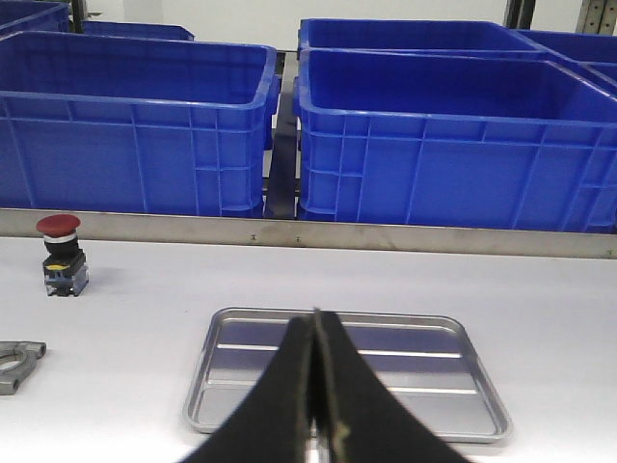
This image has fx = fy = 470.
**Question:** From where this photo was taken, how far away is point (153, 198)? Use centimeters. Tell me briefly.
**Answer:** The camera sees point (153, 198) at a depth of 58 cm.

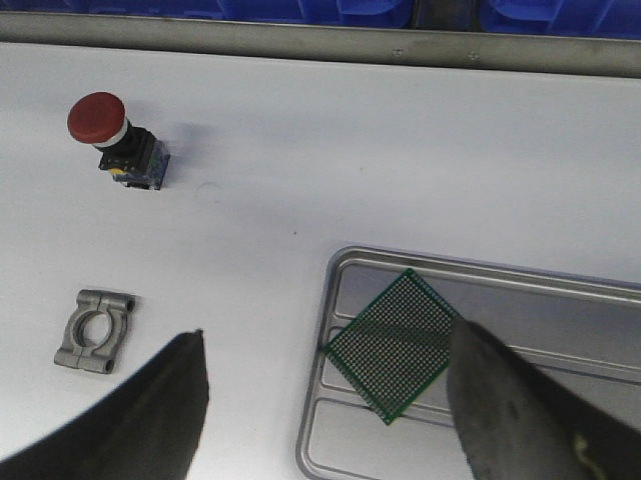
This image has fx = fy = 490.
**Question:** From where this photo was taken, how far away is point (361, 392)? Use centimeters. Tell me briefly.
**Answer:** The camera sees point (361, 392) at a depth of 30 cm.

